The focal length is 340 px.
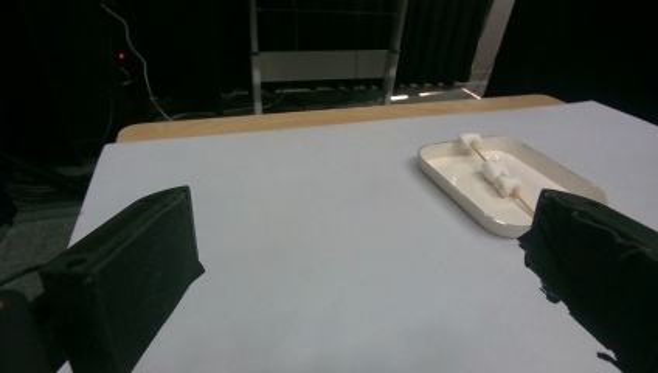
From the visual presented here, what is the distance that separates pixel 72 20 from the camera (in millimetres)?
1031

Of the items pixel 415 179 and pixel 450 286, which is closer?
pixel 450 286

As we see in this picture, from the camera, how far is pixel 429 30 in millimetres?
2154

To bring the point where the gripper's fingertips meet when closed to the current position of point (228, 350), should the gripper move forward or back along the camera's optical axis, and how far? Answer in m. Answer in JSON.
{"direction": "forward", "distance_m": 0.087}

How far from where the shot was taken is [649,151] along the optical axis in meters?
0.462

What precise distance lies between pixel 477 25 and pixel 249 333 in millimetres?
2534

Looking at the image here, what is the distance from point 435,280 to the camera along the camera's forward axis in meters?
0.254

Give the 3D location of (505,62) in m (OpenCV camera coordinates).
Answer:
(0.707, -0.498, 1.346)

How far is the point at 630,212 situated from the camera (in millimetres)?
343

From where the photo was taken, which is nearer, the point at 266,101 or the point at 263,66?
the point at 263,66

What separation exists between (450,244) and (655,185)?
299 mm

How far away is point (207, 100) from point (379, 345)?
166.3 centimetres

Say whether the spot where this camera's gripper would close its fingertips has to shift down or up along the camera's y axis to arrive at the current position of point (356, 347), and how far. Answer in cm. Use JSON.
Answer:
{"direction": "down", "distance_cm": 9.1}

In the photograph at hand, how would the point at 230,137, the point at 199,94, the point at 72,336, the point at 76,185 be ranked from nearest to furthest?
the point at 72,336, the point at 230,137, the point at 76,185, the point at 199,94

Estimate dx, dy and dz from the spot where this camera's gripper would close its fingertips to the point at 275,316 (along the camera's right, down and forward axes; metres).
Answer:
(-0.045, 0.077, 0.107)

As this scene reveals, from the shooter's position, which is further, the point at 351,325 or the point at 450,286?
the point at 450,286

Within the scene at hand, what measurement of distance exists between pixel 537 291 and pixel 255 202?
0.243m

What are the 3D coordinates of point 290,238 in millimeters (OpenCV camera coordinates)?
(-32, 43, 281)

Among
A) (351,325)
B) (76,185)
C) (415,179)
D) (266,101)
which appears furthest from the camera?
(266,101)

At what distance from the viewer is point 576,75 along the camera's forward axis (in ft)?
3.359

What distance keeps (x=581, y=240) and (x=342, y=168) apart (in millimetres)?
312

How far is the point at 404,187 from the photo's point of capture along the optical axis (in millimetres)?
352

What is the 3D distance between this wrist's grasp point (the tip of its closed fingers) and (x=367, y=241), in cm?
17.5

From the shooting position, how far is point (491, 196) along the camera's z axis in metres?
0.346

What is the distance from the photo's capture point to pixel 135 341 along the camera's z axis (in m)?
0.065

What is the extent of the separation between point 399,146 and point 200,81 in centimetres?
143.9

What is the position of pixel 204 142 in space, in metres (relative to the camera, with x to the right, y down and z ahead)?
(-0.150, -0.054, 0.404)
